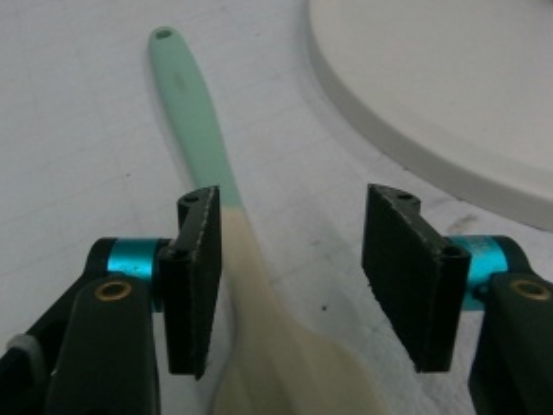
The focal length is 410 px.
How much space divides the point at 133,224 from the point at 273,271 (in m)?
0.05

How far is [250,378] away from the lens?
10.1cm

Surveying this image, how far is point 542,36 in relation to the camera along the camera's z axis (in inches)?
5.97

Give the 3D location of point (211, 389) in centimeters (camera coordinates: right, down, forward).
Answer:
(-1.6, 4.4, 10.0)

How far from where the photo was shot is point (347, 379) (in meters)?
0.10

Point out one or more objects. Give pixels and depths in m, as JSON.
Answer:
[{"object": "spatula", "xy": [230, 224], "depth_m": 0.125}]

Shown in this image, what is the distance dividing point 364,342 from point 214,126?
0.295ft

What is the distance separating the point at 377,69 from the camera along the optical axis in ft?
0.48

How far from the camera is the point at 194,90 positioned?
161mm

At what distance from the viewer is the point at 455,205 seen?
0.13m

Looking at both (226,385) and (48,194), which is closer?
(226,385)

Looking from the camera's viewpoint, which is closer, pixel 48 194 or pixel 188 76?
pixel 48 194

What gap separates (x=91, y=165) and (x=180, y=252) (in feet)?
0.30

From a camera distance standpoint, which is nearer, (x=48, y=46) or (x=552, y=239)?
(x=552, y=239)

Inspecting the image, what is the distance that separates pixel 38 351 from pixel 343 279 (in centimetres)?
7.7

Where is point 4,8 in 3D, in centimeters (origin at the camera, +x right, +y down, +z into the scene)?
(-14.5, -10.6, 20.9)

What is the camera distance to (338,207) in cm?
12.8

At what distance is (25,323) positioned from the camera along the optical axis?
111 mm
